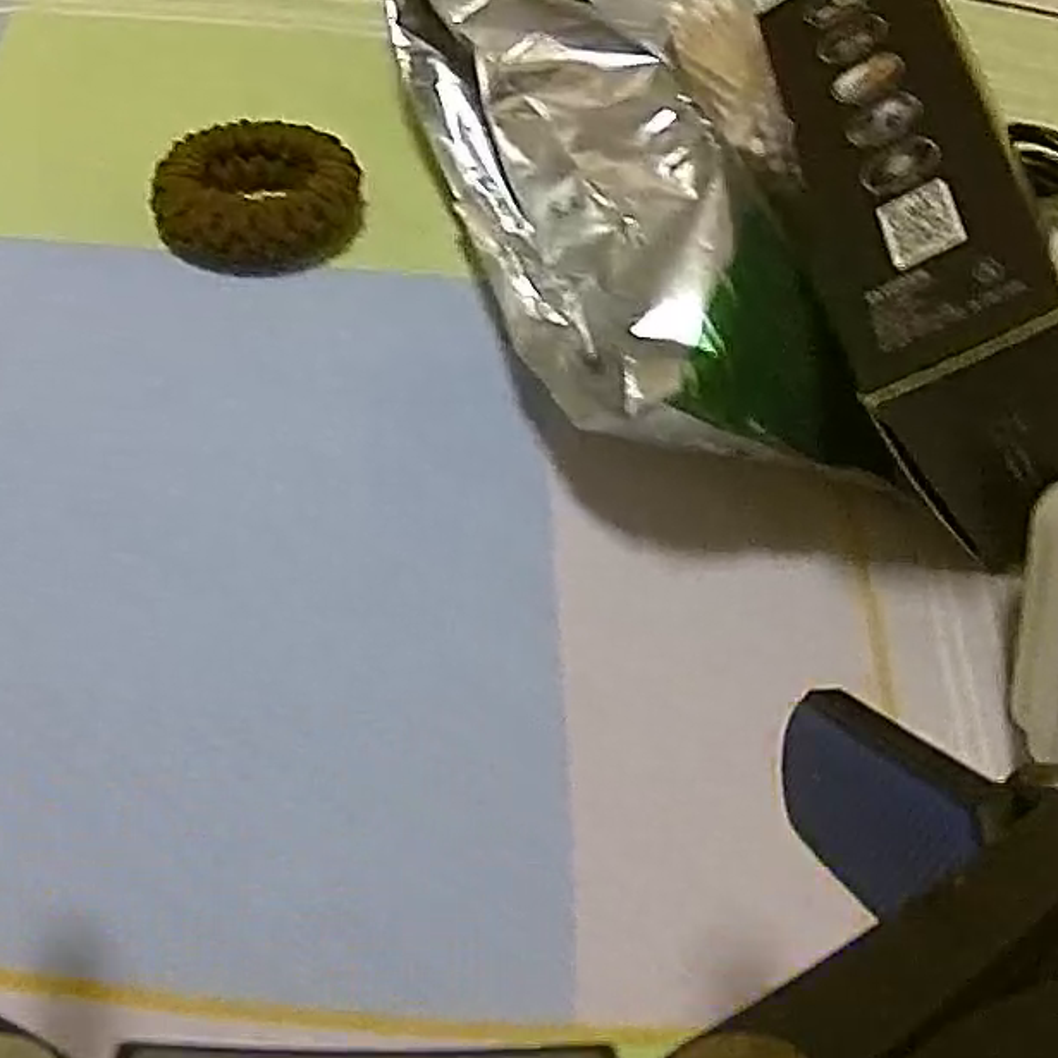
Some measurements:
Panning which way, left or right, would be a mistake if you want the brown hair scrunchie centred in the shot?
right
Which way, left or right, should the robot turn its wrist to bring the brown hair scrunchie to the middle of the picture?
left
